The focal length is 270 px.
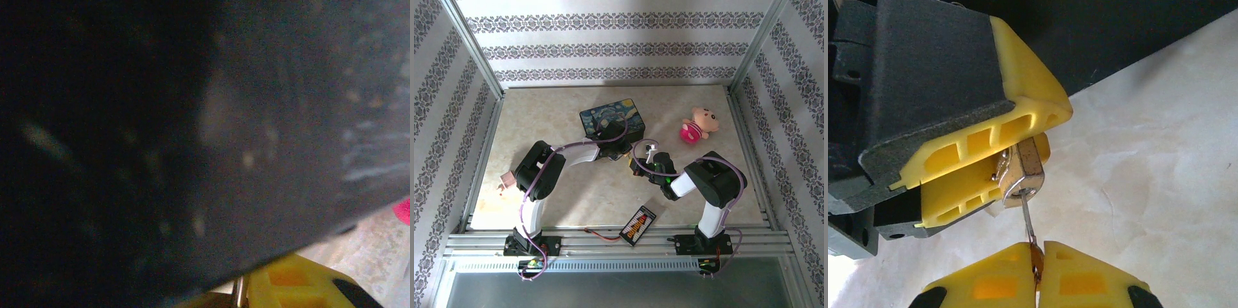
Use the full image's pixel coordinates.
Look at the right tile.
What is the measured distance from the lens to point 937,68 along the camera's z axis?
0.228 feet

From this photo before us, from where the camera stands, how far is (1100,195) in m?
0.125

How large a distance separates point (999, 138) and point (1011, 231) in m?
0.087

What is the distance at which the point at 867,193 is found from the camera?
67mm

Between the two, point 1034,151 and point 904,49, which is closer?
point 904,49

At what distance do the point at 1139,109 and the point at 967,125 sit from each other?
0.296ft

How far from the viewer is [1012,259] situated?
3.10 inches

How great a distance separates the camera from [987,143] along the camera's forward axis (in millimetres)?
83

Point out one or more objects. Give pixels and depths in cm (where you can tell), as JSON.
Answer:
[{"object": "key", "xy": [1030, 224]}, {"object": "padlock", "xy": [1022, 171], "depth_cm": 9.0}]

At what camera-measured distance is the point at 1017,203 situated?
105 millimetres

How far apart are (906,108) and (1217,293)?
10.3 centimetres

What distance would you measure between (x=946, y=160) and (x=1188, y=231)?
8.4 cm

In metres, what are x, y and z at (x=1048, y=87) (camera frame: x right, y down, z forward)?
(0.005, -0.021, 0.088)

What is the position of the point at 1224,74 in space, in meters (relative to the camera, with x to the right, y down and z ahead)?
(0.075, -0.031, 0.106)

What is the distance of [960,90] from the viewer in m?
0.068

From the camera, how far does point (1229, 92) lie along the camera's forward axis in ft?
0.337

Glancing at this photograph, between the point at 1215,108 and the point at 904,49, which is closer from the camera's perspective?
the point at 904,49

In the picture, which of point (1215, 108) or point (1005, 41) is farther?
point (1215, 108)
